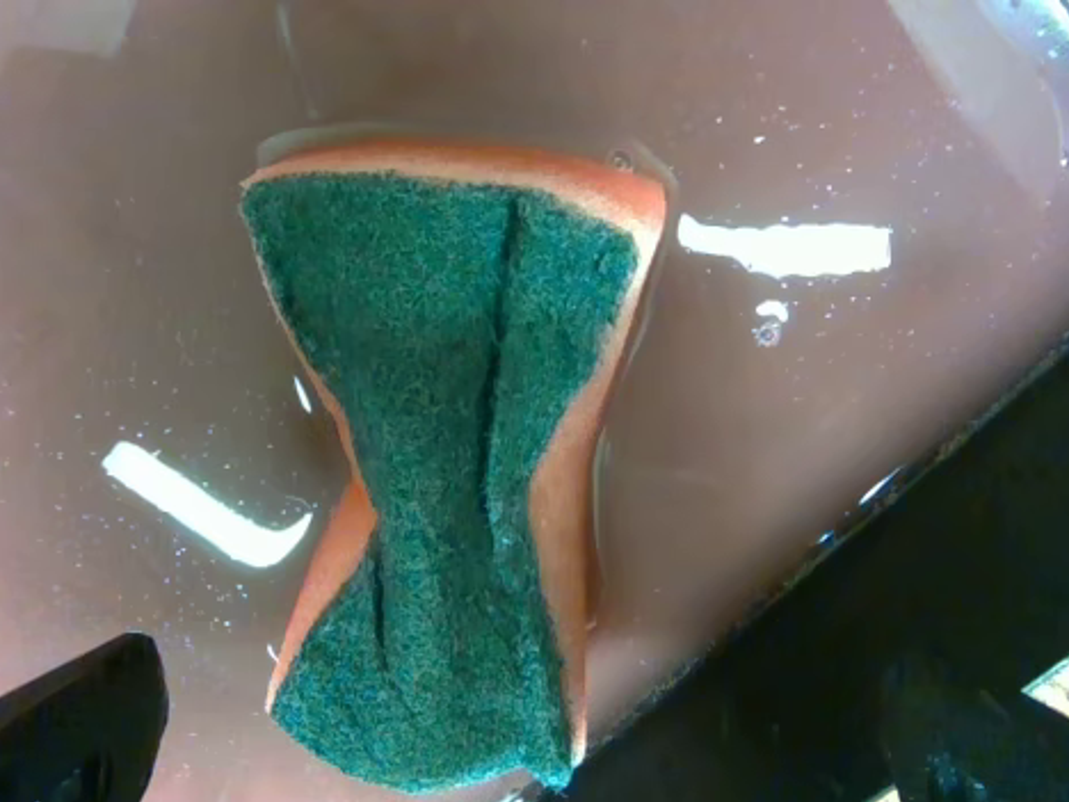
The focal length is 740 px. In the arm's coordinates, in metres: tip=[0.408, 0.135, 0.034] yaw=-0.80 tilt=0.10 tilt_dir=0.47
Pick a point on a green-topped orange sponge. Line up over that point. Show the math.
Green-topped orange sponge: at (444, 460)
Going straight down, the gripper lands at: (517, 621)
Error right in the picture ≈ -0.010 m
Error up in the picture ≈ 0.025 m
Picture right, in the arm's axes = (cos(yaw), sin(yaw)) = (cos(-0.80), sin(-0.80)) = (0.697, -0.717)
Picture up, in the arm's axes = (-sin(yaw), cos(yaw)) = (0.717, 0.697)
Move = error right × picture right + error up × picture up = -0.010 × (0.697, -0.717) + 0.025 × (0.717, 0.697) = (0.011, 0.025) m
New position = tip + move = (0.408, 0.135) + (0.011, 0.025) = (0.419, 0.160) m
Distance to move = √(0.011² + 0.025²) = 0.027 m
Lined up before the move (within 0.02 m)? 0.027 ≥ 0.02, so no
